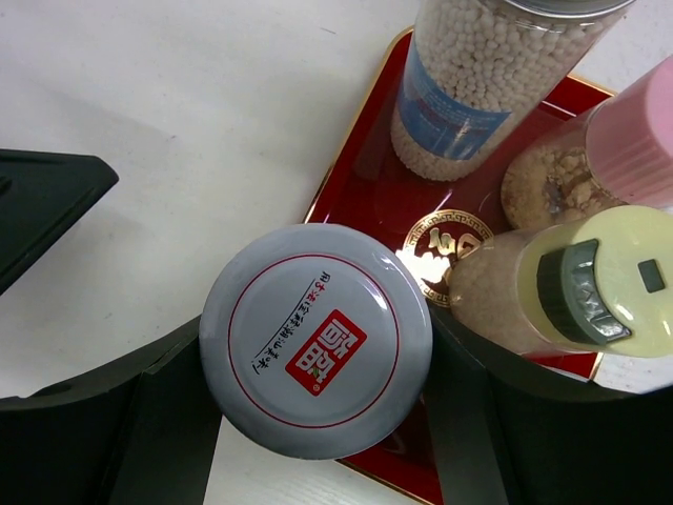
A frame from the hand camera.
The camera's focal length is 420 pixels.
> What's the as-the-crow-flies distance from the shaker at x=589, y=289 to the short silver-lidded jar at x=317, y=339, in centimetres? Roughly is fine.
About 8 cm, straight-line.
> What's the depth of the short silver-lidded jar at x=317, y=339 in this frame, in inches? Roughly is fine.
Depth: 4 in.
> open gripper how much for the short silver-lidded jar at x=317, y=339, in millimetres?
Maybe 59 mm.
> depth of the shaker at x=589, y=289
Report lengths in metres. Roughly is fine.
0.12 m, roughly.
